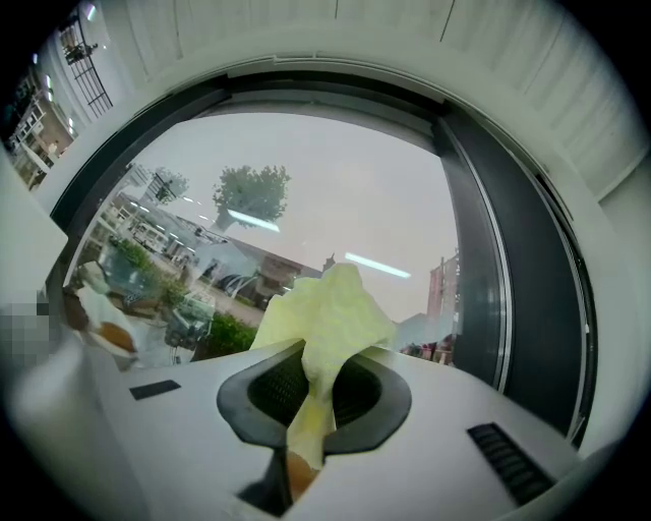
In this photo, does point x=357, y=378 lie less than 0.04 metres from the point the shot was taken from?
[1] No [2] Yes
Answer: 1
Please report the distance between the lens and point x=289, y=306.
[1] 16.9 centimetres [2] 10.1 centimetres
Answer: 2
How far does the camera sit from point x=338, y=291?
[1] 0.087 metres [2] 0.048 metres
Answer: 1
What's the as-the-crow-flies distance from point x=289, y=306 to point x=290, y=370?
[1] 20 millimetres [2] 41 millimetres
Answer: 2
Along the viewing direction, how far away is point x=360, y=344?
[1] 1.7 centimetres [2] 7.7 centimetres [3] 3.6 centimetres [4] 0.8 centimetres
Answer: 2
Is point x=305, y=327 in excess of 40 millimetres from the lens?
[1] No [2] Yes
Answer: 2
